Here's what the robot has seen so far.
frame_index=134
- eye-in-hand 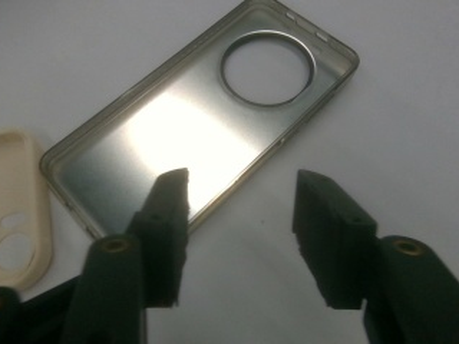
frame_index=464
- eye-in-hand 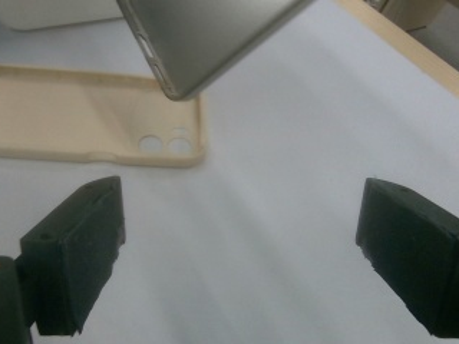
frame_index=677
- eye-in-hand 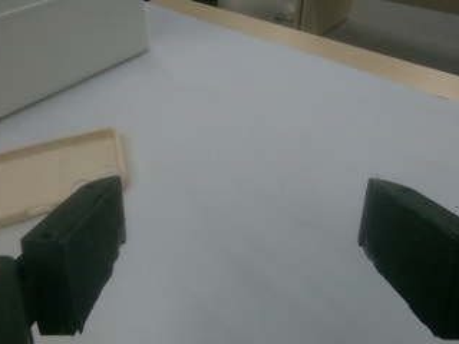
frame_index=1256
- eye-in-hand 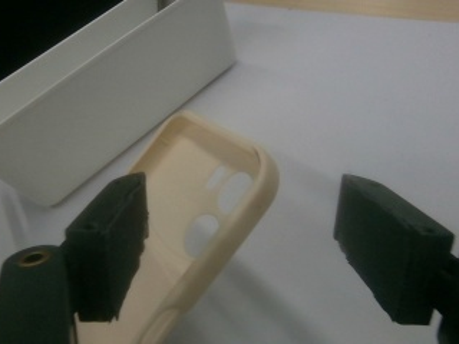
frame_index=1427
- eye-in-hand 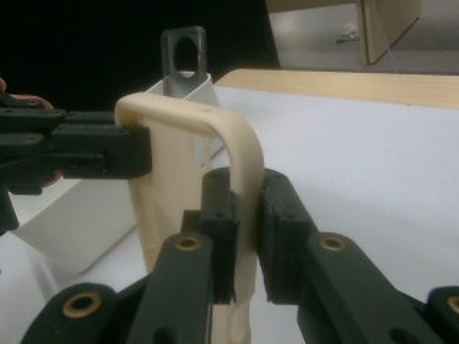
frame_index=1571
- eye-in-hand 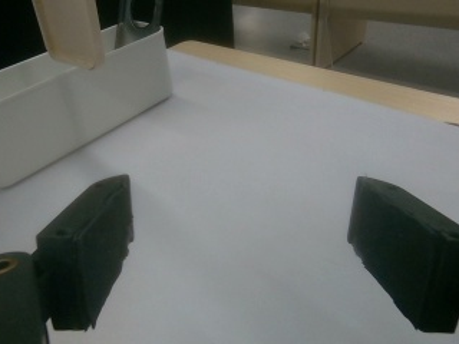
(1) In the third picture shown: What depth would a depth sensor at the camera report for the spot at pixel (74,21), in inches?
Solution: 12.7
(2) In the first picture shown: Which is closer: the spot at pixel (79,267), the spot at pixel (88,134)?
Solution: spot at pixel (79,267)
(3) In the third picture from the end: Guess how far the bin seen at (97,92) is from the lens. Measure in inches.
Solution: 10.2
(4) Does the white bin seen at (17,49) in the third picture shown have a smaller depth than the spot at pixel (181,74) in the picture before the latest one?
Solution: Yes.
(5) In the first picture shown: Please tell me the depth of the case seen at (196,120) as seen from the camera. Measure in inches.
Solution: 6.7
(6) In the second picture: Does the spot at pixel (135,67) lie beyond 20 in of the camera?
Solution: No.
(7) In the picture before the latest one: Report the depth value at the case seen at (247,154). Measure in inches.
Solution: 3.5
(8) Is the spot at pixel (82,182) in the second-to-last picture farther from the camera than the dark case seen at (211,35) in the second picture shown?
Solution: Yes.
